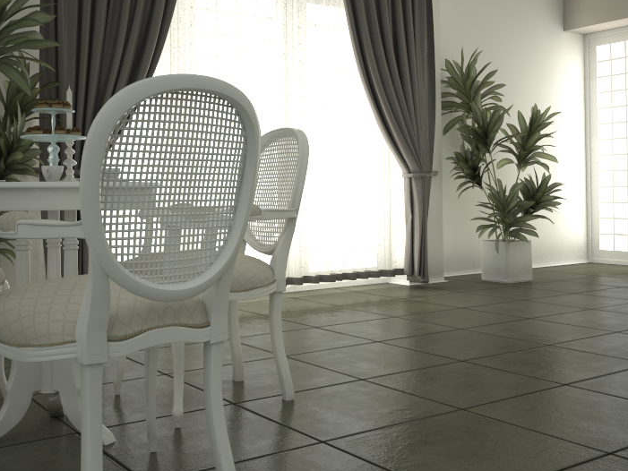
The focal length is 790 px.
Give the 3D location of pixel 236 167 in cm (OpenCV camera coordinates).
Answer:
(-19, -17, 197)

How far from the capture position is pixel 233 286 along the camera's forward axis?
2845 mm

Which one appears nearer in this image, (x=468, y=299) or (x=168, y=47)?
(x=168, y=47)

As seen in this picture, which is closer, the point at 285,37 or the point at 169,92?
the point at 169,92

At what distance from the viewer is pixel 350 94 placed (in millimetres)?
6251

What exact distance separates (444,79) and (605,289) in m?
2.43

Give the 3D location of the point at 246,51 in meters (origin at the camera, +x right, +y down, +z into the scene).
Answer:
(-0.49, -1.35, 5.74)

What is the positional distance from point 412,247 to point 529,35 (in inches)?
119

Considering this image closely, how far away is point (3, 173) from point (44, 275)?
3.07 feet

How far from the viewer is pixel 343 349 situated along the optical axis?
13.2ft

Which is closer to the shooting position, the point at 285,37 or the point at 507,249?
the point at 285,37

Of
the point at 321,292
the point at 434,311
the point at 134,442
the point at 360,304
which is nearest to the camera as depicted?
the point at 134,442

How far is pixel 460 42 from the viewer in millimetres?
7431

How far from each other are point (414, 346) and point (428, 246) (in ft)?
9.39

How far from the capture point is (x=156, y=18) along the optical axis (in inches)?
200

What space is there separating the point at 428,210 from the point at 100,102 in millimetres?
3070

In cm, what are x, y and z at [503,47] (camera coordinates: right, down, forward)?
(190, -188, 777)

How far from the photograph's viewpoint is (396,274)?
6644 mm

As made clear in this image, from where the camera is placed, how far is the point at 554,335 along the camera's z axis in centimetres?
432

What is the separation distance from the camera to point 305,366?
12.0 feet

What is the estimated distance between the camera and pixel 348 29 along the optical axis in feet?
20.5

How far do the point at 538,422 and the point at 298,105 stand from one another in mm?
3716

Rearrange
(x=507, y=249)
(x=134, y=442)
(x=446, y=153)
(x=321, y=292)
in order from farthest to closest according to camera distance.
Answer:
(x=446, y=153), (x=507, y=249), (x=321, y=292), (x=134, y=442)
